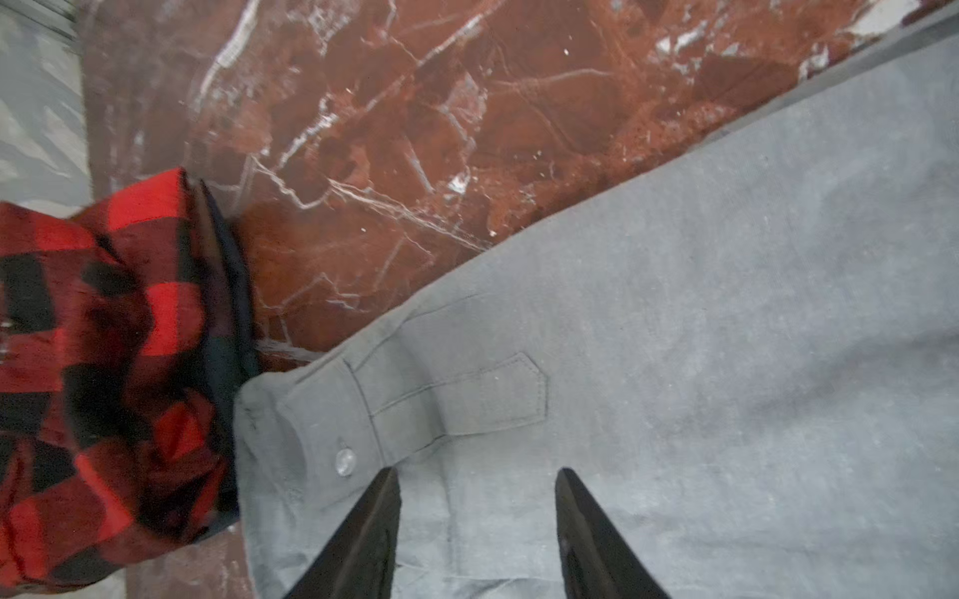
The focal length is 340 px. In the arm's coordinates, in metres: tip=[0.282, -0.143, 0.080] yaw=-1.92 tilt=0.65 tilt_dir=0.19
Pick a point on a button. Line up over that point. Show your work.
Button: pixel (344, 456)
Where the gripper would land: (528, 426)
Gap right in the image ≈ -0.094 m
Gap up in the image ≈ -0.019 m
Image right, in the arm's axes = (cos(yaw), sin(yaw)) = (cos(-1.92), sin(-1.92)) = (-0.342, -0.940)
Image up, in the arm's axes = (-sin(yaw), cos(yaw)) = (0.940, -0.342)
Move = gap right * image right + gap up * image up = -0.094 * (-0.342, -0.940) + (-0.019) * (0.940, -0.342) = (0.014, 0.095) m
Goal = tip + move = (0.282, -0.143) + (0.014, 0.095) = (0.296, -0.048) m
Length of the move = sqrt(0.014^2 + 0.095^2) = 0.096 m
Already lined up (within 0.02 m)? 0.096 >= 0.02, so no
